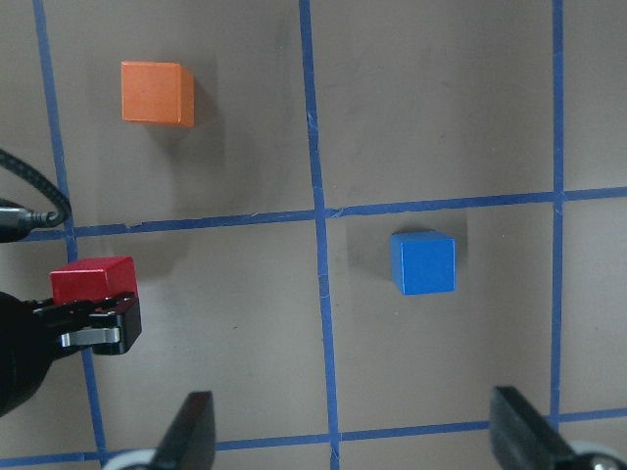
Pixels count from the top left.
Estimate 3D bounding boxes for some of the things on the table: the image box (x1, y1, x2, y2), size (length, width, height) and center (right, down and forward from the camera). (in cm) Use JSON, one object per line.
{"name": "orange cube", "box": [121, 62, 194, 127], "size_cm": [5.2, 5.1, 4.9], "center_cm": [-13.4, -12.2, 40.4]}
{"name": "blue cube", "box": [390, 231, 456, 295], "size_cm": [5.4, 5.3, 5.0], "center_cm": [10.0, 2.2, 43.0]}

